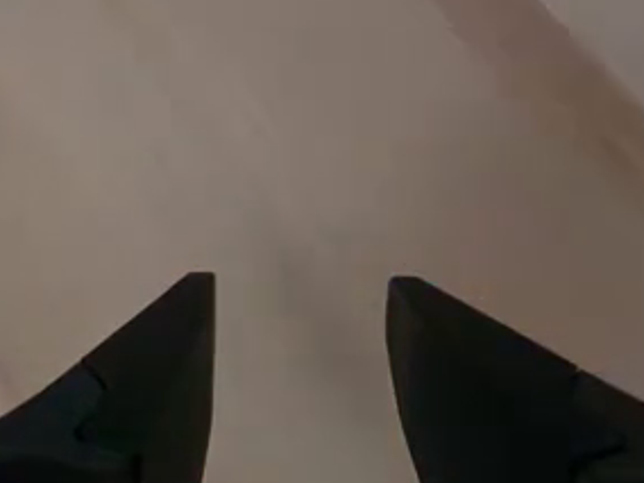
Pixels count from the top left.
Seen from the camera, the surface at (565, 232) lies at a depth of 13 centimetres.
From the surface at (275, 216) to the surface at (250, 379) it is 3 centimetres.
The surface at (558, 280) is at a depth of 13 centimetres.
In this image, the depth of the surface at (502, 388) is roughly 7 centimetres.
The vector from the surface at (565, 232) to the surface at (157, 241) has a length of 8 centimetres.
In camera coordinates, the surface at (250, 379) has a depth of 15 centimetres.
Looking through the camera, the surface at (157, 241) is about 15 centimetres away.
